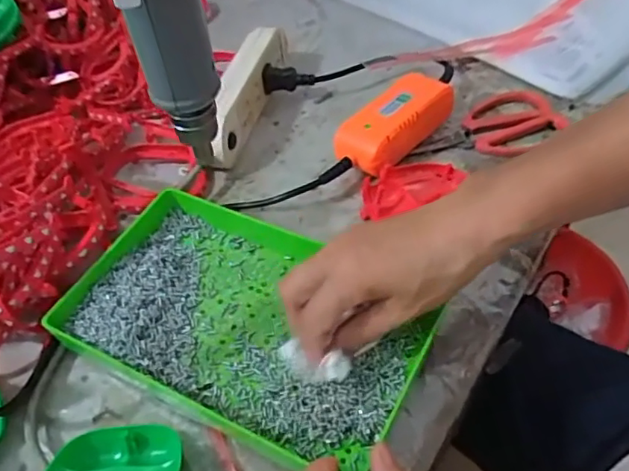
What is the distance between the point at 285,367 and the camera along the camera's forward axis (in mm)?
367

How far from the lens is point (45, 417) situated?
1.226 ft

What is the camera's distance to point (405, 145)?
0.50 metres

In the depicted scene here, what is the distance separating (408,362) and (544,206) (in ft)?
0.43

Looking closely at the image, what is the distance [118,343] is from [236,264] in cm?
10.7

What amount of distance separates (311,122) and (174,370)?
0.976 ft

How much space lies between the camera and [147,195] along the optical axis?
500 millimetres

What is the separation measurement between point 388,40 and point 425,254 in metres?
0.45

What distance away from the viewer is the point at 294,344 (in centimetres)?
36.7

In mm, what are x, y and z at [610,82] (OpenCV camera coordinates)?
(292, -151, 571)

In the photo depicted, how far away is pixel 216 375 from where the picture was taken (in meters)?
0.37

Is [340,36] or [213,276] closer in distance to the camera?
[213,276]

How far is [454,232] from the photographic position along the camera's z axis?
31.7 cm

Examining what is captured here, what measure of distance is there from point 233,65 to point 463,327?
1.084 ft

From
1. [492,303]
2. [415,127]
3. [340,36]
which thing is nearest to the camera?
[492,303]

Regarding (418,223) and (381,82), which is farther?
(381,82)

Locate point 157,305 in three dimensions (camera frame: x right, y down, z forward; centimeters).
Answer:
(-11.2, 5.0, 39.6)

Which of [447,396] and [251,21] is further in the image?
[251,21]

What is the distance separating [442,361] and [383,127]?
204 millimetres

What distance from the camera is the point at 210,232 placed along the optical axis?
455 mm

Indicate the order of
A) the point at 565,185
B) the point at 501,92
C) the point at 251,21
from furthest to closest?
the point at 251,21 > the point at 501,92 > the point at 565,185

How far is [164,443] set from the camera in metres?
0.35

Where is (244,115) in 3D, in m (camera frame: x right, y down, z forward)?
(-0.067, -0.113, 0.539)
